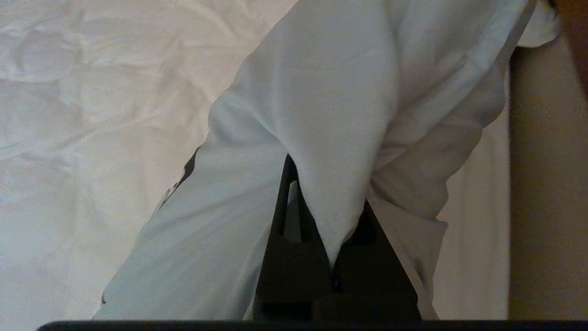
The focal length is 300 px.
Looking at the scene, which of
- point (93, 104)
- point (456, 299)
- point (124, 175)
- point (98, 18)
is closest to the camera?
point (456, 299)

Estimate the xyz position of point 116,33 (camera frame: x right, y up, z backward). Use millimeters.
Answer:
(-429, 325, -710)

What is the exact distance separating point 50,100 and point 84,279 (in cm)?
39.0

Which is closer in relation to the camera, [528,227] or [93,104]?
[528,227]

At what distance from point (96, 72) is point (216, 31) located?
11.01 inches

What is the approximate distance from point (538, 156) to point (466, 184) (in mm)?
109

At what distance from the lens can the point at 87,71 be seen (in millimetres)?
623

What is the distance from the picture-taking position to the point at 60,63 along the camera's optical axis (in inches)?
25.19

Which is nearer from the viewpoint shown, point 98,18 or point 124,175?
point 124,175

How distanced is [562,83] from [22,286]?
841mm

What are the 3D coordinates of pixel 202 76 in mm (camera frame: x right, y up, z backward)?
(-191, 191, -617)

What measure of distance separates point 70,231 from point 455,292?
541 millimetres

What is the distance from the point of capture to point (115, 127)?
0.53 meters

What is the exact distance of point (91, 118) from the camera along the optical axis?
54.4 centimetres

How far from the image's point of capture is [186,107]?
563 millimetres

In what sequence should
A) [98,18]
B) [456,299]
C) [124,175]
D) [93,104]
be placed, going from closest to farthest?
[456,299]
[124,175]
[93,104]
[98,18]

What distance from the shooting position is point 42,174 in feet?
1.54

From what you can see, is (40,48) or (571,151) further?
(40,48)

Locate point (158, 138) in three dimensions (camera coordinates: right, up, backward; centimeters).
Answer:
(-23.8, 5.2, -51.7)

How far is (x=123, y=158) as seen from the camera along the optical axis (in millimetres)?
492

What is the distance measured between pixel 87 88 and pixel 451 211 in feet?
2.34

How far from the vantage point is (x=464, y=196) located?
1.542 ft

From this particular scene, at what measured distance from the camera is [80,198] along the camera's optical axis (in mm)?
445
